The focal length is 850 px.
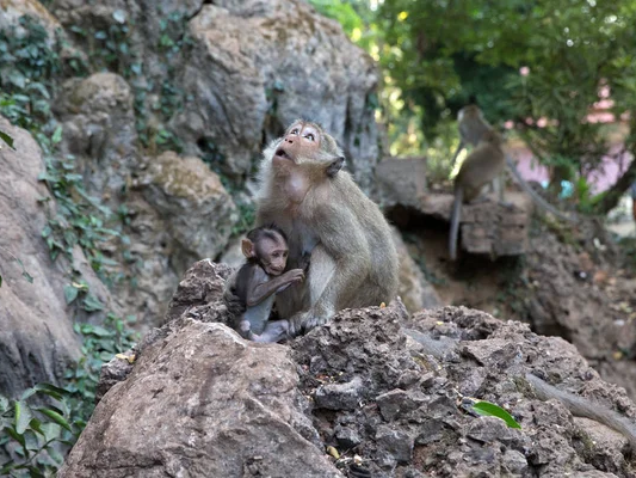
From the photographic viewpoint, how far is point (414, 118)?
20.5 m

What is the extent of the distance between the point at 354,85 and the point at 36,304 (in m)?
6.07

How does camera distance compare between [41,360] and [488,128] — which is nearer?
[41,360]

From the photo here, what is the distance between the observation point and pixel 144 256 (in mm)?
8941

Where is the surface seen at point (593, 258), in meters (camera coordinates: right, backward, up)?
(4.61, -14.19, -0.33)

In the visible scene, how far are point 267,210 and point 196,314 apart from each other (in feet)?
2.49

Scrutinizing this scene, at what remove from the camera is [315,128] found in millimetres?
4777

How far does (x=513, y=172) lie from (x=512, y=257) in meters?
1.41

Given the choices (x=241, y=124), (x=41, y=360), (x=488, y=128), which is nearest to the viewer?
(x=41, y=360)

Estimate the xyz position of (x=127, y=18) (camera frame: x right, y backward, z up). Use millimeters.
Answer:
(-2101, -9332, 2423)

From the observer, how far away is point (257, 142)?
983 centimetres

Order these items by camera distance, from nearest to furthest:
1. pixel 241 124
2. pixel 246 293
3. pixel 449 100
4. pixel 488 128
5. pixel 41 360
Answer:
1. pixel 246 293
2. pixel 41 360
3. pixel 241 124
4. pixel 488 128
5. pixel 449 100

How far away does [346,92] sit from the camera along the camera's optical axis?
10813 mm

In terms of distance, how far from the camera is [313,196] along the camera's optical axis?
4.71m

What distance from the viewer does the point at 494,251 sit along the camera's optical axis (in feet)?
42.3

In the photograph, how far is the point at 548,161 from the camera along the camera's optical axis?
1465 centimetres

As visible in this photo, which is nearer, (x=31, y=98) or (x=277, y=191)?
(x=277, y=191)

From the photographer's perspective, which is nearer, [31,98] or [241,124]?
[31,98]

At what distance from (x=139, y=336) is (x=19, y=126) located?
2.20 m

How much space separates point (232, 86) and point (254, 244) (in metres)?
5.46

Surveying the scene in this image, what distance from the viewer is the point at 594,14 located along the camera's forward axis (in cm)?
1413

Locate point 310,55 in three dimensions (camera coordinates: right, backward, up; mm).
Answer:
(-87, -10273, 2218)

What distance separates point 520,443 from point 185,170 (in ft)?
21.2
